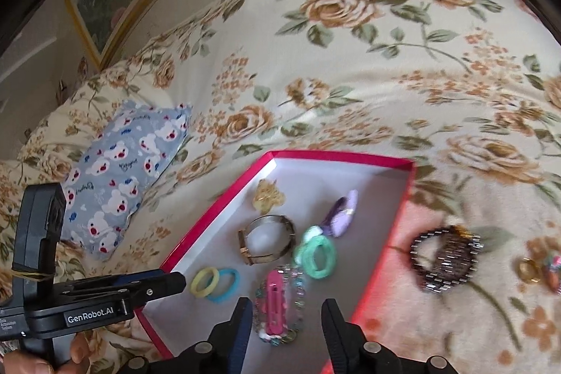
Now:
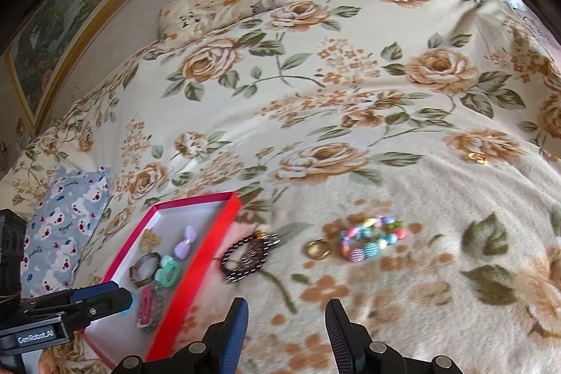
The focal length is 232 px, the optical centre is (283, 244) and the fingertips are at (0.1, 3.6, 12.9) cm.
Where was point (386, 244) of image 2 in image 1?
out of view
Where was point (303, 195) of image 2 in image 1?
[495, 195]
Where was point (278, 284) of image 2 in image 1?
[497, 308]
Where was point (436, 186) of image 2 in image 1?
out of view
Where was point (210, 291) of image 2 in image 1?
[400, 299]
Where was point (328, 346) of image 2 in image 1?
out of view
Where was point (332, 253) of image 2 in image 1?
[539, 279]
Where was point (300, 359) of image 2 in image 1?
out of view
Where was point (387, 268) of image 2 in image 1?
out of view
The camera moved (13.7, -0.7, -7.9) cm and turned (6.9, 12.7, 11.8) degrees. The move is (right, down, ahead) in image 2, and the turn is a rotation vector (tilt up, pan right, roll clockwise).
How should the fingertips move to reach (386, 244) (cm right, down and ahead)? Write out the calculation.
Same point in image 1: out of view, so can't triangulate
Depth by eye ≈ 18.9 cm
Right of the camera ≈ 9.0 cm
Down from the camera ≈ 0.0 cm
From the fingertips = (right, down, depth) - fingertips = (9.0, 0.0, 18.9) - (0.1, 3.6, 12.9) = (8.9, -3.6, 6.0) cm
If I closed now, would that point be between the fingertips? no
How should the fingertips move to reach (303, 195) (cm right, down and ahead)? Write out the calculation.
Same point in image 1: (495, 195)
Lens distortion: too large to triangulate
Depth by eye ≈ 28.4 cm
Right of the camera = (x - centre x) · depth / focal length = (303 - 283) · 28.4 / 232 = 2.4 cm
Down from the camera = (y - centre y) · depth / focal length = (195 - 244) · 28.4 / 232 = -6.0 cm
From the fingertips = (right, down, depth) - fingertips = (2.4, -6.0, 28.4) - (0.1, 3.6, 12.9) = (2.3, -9.6, 15.5) cm
If I closed now, would that point be between the fingertips? no
